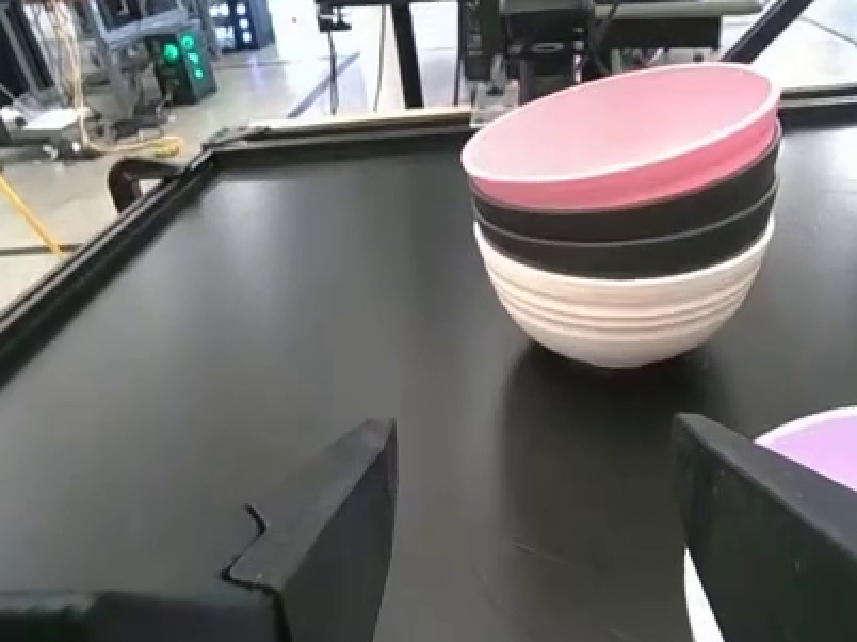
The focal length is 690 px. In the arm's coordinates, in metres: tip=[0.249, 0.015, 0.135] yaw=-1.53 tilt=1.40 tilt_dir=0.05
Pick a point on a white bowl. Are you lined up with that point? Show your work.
White bowl: pixel (612, 323)
Going straight down, the gripper lands: below the picture
Error right in the picture ≈ 0.044 m
Error up in the picture ≈ 0.184 m
Picture right, in the arm's axes = (cos(yaw), sin(yaw)) = (cos(-1.53), sin(-1.53)) = (0.041, -0.999)
Picture up, in the arm's axes = (-sin(yaw), cos(yaw)) = (0.999, 0.041)
Move = error right × picture right + error up × picture up = 0.044 × (0.041, -0.999) + 0.184 × (0.999, 0.041) = (0.186, -0.036) m
Goal = tip + move = (0.249, 0.015) + (0.186, -0.036) = (0.435, -0.021) m
Distance to move = √(0.186² + (-0.036)²) = 0.189 m
Lined up (within 0.02 m)? 0.189 ≥ 0.02, so no
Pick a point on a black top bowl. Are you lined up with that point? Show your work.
Black top bowl: pixel (647, 259)
Going straight down, the gripper lands: below the picture
Error right in the picture ≈ 0.059 m
Error up in the picture ≈ 0.186 m
Picture right, in the arm's axes = (cos(yaw), sin(yaw)) = (cos(-1.53), sin(-1.53)) = (0.041, -0.999)
Picture up, in the arm's axes = (-sin(yaw), cos(yaw)) = (0.999, 0.041)
Move = error right × picture right + error up × picture up = 0.059 × (0.041, -0.999) + 0.186 × (0.999, 0.041) = (0.188, -0.051) m
Goal = tip + move = (0.249, 0.015) + (0.188, -0.051) = (0.437, -0.036) m
Distance to move = √(0.188² + (-0.051)²) = 0.195 m
Lined up (within 0.02 m)? 0.195 ≥ 0.02, so no
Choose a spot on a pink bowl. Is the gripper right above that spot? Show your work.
Pink bowl: pixel (632, 139)
Going straight down, the gripper lands: below the picture
Error right in the picture ≈ 0.077 m
Error up in the picture ≈ 0.312 m
Picture right, in the arm's axes = (cos(yaw), sin(yaw)) = (cos(-1.53), sin(-1.53)) = (0.041, -0.999)
Picture up, in the arm's axes = (-sin(yaw), cos(yaw)) = (0.999, 0.041)
Move = error right × picture right + error up × picture up = 0.077 × (0.041, -0.999) + 0.312 × (0.999, 0.041) = (0.315, -0.064) m
Goal = tip + move = (0.249, 0.015) + (0.315, -0.064) = (0.564, -0.049) m
Distance to move = √(0.315² + (-0.064)²) = 0.321 m
Lined up (within 0.02 m)? 0.321 ≥ 0.02, so no
